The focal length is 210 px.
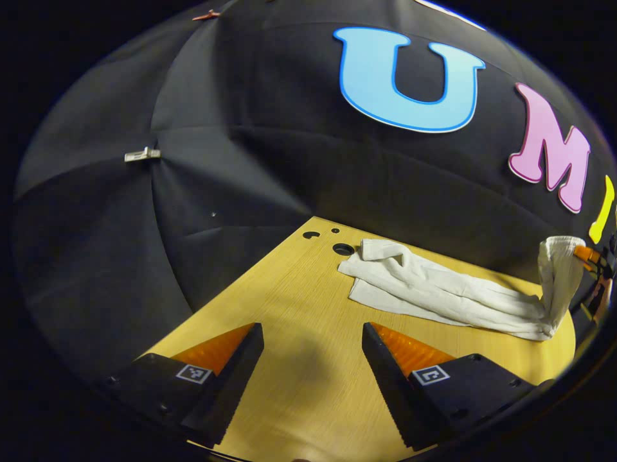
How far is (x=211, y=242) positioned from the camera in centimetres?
59.0

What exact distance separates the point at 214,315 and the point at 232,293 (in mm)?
59

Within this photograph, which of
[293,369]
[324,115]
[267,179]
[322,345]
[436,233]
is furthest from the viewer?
[267,179]

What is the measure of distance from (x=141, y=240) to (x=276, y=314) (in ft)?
1.467

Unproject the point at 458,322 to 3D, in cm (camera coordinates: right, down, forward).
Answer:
(29.3, 20.4, 28.5)

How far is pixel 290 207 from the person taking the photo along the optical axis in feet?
1.963

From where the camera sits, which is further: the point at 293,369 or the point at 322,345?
the point at 322,345

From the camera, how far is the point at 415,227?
490mm

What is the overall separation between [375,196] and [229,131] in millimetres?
444

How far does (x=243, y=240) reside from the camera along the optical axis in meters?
0.627

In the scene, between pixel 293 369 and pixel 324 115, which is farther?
pixel 324 115

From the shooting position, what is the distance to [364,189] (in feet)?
1.580

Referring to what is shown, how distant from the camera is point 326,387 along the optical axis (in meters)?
0.183

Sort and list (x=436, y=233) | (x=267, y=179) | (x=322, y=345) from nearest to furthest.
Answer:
(x=322, y=345) → (x=436, y=233) → (x=267, y=179)

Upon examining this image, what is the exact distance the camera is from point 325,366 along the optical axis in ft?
0.702

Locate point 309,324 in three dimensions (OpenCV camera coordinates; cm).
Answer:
(0.1, 16.2, 28.4)

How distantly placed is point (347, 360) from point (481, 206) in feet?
1.513

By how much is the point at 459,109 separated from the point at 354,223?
441 millimetres

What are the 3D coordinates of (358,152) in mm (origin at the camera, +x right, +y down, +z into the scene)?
(111, -200, 418)

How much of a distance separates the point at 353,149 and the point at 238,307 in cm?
42.3

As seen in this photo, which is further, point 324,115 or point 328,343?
point 324,115

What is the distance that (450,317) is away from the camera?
0.294 meters

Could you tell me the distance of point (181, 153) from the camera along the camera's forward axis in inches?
17.57
